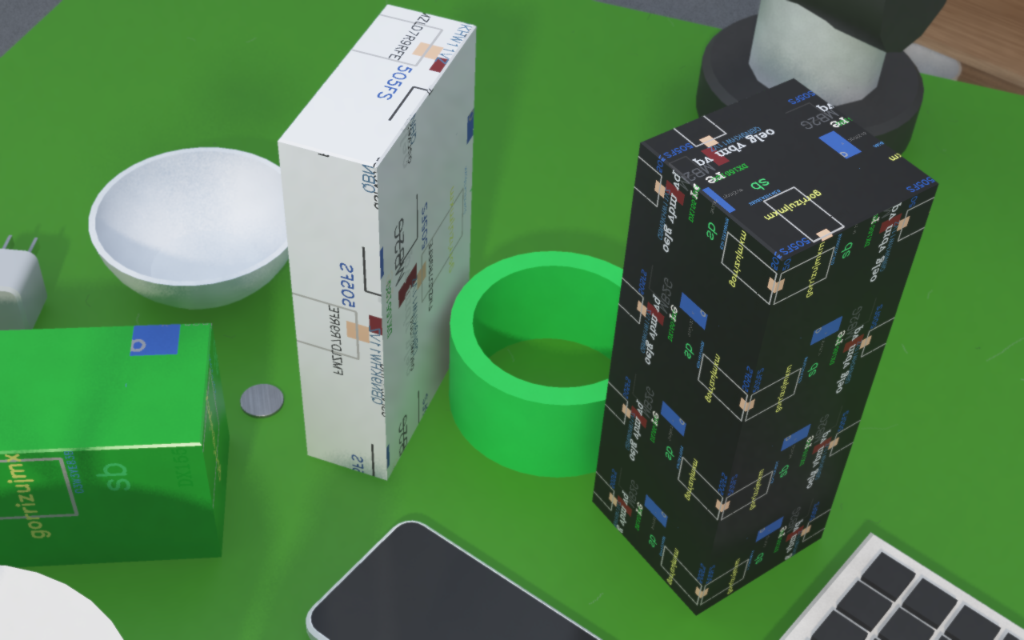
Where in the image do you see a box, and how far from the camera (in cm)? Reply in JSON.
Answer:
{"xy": [750, 333], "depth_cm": 45.9}

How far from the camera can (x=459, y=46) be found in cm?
54.1

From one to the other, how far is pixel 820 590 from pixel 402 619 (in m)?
0.174

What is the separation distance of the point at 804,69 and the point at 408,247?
303mm

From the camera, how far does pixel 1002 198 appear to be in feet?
2.521

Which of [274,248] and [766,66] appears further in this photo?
[766,66]

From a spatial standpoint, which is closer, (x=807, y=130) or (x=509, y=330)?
(x=807, y=130)

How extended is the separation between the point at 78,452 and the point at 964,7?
1.310m

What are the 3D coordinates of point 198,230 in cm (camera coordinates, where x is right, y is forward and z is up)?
(-16.1, 71.5, 4.6)

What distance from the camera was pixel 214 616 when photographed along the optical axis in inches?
22.02

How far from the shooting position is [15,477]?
53.1 cm

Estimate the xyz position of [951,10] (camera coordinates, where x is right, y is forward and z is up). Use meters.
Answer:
(0.494, 1.569, 0.348)

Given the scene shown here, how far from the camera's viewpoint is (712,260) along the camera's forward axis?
1.511 feet

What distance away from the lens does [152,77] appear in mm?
815

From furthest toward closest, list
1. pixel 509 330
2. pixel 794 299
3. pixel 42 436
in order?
pixel 509 330 → pixel 42 436 → pixel 794 299

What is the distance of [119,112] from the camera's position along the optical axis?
0.790 m

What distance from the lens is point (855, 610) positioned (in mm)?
554

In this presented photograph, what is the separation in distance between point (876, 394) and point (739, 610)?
14.5 cm
